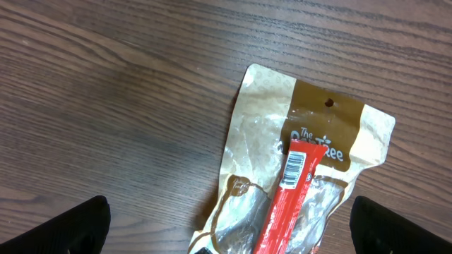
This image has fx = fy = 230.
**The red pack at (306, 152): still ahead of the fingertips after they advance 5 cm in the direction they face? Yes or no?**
yes

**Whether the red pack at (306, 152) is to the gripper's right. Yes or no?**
yes

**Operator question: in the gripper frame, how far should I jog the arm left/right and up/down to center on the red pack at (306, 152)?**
right by 6.5 cm / down by 2.7 cm

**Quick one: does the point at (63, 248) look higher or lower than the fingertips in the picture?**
lower

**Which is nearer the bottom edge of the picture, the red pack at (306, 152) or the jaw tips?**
the jaw tips

